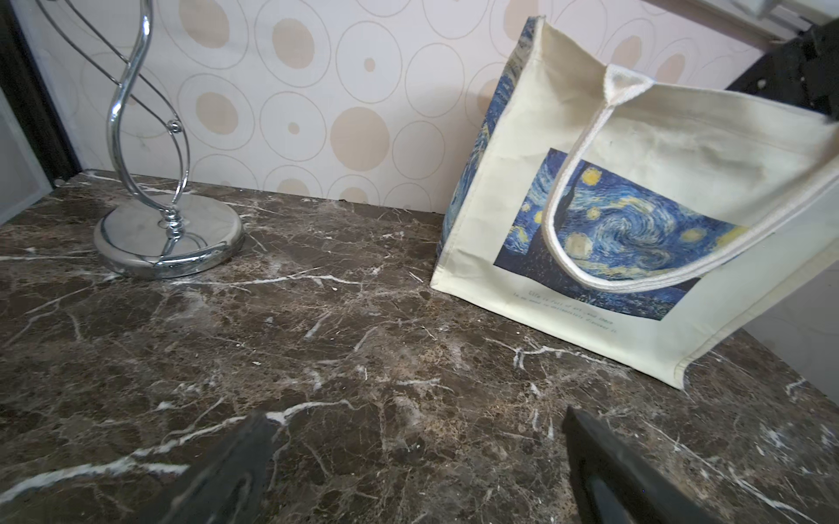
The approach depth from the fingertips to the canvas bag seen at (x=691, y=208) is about 21.0 cm.
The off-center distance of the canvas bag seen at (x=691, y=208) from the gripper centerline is 26.4 cm right.
